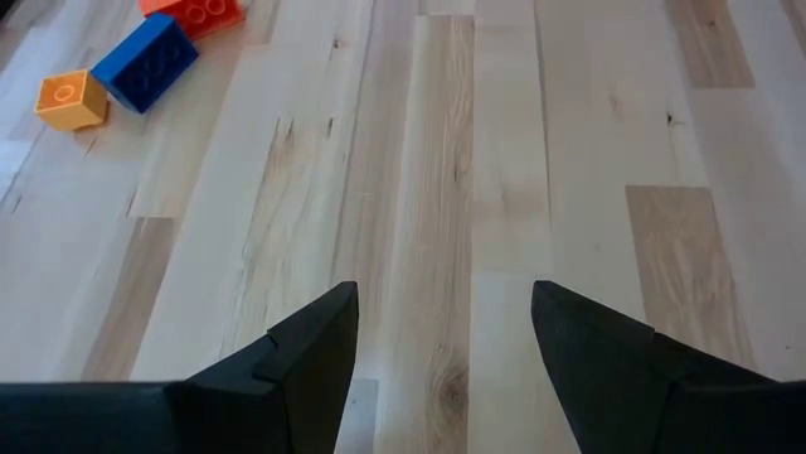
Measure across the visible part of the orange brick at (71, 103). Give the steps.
Actual size: about 3.7 cm
Opposite edges: (65, 73), (76, 127)
Apparent size = sqrt((76 - 65)^2 + (127 - 73)^2) = 55 px
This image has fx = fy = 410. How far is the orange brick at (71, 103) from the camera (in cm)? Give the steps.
Distance = focal length * actual size / apparent size = 410 * 3.7 / 55 = 27.6 cm
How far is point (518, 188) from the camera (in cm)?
23.9
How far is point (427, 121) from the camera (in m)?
0.265
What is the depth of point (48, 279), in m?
0.238
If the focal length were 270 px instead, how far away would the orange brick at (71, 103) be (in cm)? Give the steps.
Distance = focal length * actual size / apparent size = 270 * 3.7 / 55 = 18.2 cm
